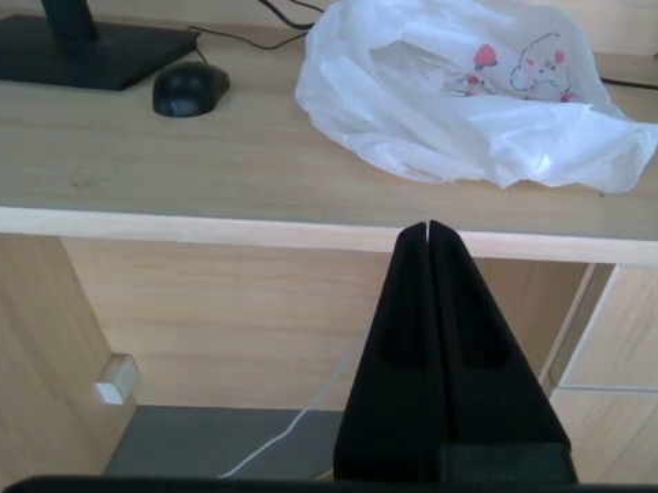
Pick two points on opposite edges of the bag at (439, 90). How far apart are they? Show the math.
Real size: about 24.4 cm
Edge pixels: (298, 85), (607, 98)
Size in pixels = sqrt((607 - 298)^2 + (98 - 85)^2) = 309 px
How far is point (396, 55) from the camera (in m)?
0.46
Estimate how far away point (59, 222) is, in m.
0.26
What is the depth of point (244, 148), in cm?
33.2
